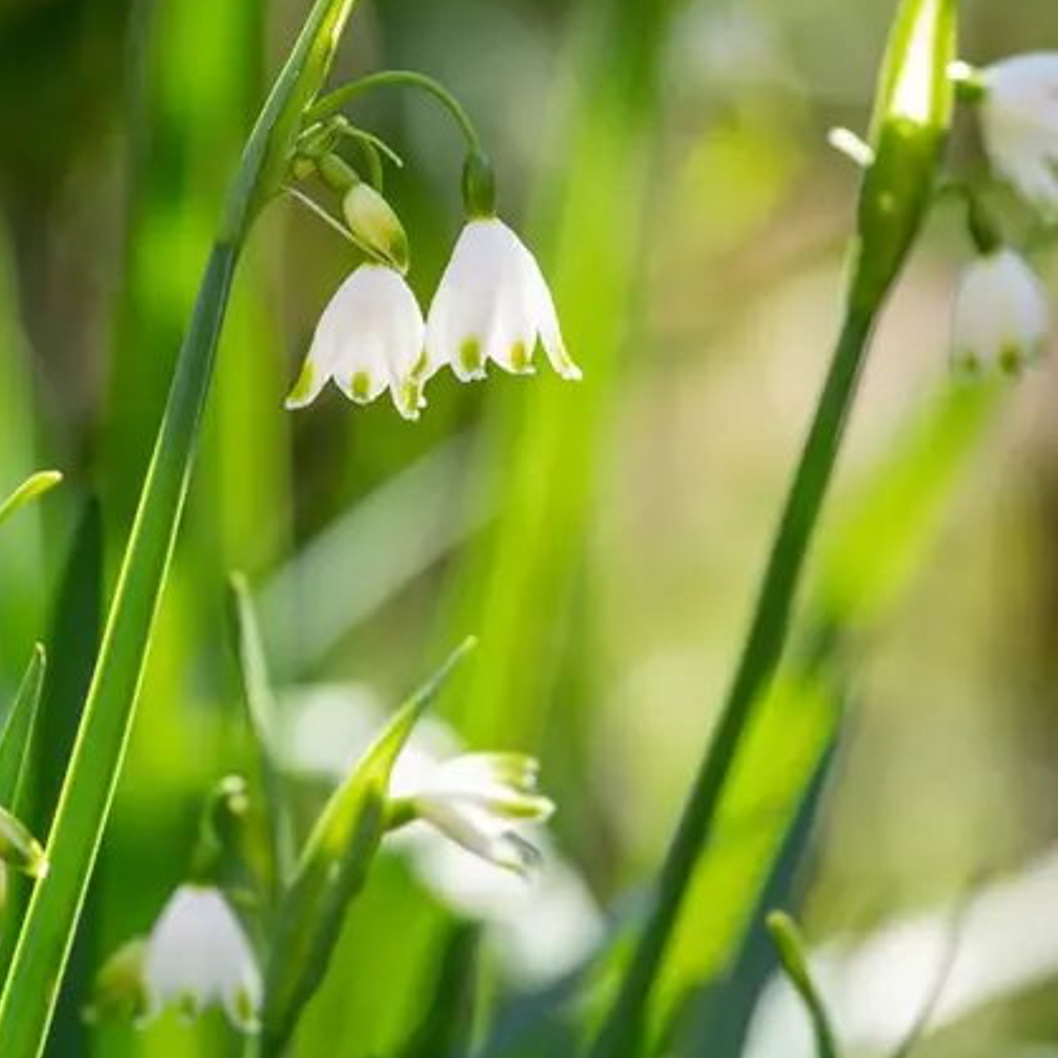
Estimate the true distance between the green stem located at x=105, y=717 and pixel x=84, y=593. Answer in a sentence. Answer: The Euclidean distance from the green stem located at x=105, y=717 to pixel x=84, y=593 measures 0.135 m.
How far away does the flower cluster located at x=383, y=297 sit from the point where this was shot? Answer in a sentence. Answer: The depth of the flower cluster located at x=383, y=297 is 0.527 m.
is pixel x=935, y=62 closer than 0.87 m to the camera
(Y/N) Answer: Y.
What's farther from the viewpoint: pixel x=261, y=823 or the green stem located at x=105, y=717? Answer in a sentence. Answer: Out of pixel x=261, y=823 and the green stem located at x=105, y=717, the one further from the camera is pixel x=261, y=823.
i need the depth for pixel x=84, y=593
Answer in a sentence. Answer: Along the camera's viewing axis, pixel x=84, y=593 is 0.647 m out.
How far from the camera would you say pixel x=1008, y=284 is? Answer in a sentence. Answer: Relative to the camera, pixel x=1008, y=284 sits at a depth of 0.584 m.
